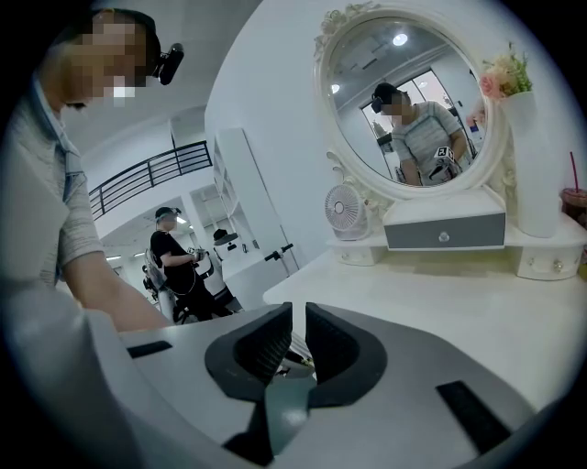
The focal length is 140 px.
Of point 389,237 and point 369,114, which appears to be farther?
point 369,114

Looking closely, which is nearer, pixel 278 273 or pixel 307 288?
pixel 307 288

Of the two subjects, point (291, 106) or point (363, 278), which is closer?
point (363, 278)

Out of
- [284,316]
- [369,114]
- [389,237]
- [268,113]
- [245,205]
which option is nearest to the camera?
[284,316]

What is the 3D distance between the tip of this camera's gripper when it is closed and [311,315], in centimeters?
2.4

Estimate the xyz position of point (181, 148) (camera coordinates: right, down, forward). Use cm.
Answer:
(-314.7, -239.9, 280.9)

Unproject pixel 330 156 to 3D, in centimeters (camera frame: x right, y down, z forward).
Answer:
(13.3, -30.2, 47.6)

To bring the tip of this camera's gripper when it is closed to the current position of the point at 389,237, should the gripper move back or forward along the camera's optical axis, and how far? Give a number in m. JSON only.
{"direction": "forward", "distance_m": 0.177}

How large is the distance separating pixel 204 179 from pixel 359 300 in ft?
12.633

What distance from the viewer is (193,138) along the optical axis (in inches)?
116.44

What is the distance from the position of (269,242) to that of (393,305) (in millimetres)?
1005

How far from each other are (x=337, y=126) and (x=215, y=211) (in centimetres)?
364.2

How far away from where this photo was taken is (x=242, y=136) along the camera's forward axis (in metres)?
1.040

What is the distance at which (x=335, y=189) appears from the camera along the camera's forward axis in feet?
1.460

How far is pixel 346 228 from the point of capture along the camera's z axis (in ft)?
1.419

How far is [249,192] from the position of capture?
1078 mm

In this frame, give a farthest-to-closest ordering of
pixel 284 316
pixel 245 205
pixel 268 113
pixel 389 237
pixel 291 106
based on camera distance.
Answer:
1. pixel 245 205
2. pixel 268 113
3. pixel 291 106
4. pixel 389 237
5. pixel 284 316

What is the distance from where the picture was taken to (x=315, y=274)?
532 mm

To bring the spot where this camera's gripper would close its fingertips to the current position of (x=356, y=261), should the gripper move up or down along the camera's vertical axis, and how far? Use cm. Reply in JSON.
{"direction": "down", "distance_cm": 3.6}

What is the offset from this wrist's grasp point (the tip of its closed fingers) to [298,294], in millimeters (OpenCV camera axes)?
(17, 146, 343)

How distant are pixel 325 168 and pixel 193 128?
4.828m

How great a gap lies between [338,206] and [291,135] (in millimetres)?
534

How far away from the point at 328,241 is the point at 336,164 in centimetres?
29.9

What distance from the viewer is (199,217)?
2.855 m

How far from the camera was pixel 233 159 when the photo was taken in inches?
39.94

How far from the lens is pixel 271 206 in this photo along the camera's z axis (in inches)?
45.56

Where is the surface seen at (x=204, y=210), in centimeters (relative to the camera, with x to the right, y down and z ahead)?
(-232.2, -65.7, 317.4)
